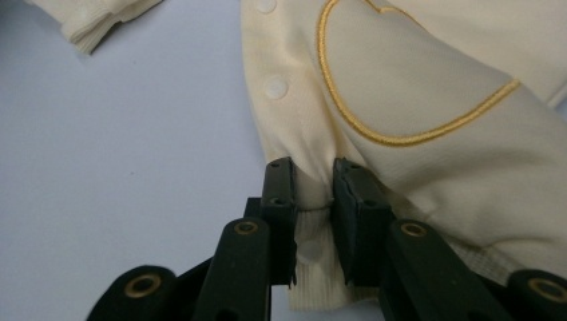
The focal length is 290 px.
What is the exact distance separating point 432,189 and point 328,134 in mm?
37

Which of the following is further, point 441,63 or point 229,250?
point 441,63

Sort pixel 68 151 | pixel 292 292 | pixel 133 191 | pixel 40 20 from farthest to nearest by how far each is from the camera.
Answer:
pixel 40 20
pixel 68 151
pixel 133 191
pixel 292 292

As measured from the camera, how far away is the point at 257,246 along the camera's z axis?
0.062m

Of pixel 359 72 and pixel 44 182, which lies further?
pixel 44 182

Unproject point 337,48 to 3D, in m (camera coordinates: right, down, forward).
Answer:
(0.019, -0.039, 0.100)

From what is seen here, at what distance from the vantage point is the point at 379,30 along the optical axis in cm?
9.8

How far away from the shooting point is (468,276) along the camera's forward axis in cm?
5.3

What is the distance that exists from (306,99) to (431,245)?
2.51 inches

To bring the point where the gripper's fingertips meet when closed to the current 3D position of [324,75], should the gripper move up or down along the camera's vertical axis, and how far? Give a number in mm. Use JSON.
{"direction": "up", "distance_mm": 38}

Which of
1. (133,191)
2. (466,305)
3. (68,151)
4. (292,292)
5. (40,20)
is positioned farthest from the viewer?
(40,20)

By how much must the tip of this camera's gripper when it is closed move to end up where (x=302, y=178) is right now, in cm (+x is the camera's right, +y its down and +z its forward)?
(-0.2, -0.3, -1.6)

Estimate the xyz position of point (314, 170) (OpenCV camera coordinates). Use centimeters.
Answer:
(1.1, 0.3, 9.6)

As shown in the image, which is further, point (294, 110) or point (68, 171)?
point (68, 171)

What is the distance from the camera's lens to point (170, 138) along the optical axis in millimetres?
151

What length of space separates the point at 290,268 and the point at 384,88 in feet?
0.202

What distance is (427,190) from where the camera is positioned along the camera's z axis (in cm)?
8.6

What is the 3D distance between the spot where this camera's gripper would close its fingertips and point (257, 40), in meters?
0.069

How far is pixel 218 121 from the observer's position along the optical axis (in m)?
0.147

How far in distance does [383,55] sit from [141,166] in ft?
0.413

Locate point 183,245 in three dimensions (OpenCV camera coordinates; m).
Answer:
(-0.044, 0.038, 0.130)

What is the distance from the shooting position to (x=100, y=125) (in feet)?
0.552

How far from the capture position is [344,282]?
0.088 meters

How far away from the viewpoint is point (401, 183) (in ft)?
0.285

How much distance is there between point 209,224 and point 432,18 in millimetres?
124

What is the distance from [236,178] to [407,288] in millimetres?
92

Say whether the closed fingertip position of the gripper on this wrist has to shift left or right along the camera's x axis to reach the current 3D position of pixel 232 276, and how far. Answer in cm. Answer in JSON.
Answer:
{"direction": "left", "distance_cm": 1.9}
